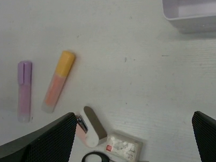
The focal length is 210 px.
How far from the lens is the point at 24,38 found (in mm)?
440

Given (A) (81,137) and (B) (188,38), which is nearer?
(B) (188,38)

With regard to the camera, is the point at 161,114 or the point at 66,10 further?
the point at 66,10

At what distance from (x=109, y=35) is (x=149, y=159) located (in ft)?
0.66

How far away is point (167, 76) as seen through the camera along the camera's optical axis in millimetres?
295

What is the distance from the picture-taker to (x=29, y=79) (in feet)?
1.40

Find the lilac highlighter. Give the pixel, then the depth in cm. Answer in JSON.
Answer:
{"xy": [25, 90], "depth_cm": 42.4}

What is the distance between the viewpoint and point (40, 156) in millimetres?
98

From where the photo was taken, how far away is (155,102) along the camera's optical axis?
0.30 m

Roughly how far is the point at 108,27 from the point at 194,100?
0.18 metres

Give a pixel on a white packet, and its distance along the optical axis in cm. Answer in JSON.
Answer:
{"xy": [124, 148], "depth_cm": 31.3}

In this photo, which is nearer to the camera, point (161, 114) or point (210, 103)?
point (210, 103)

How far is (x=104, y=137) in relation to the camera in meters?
0.33

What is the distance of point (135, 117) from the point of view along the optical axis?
319 mm

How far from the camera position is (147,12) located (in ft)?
1.03

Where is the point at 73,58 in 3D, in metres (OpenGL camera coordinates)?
(-0.058, 0.038, -0.367)

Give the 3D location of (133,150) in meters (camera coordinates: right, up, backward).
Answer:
(0.038, -0.103, -0.307)

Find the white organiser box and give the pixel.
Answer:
[209, 12]

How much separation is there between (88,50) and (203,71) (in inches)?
7.47

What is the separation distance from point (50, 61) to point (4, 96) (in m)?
0.14
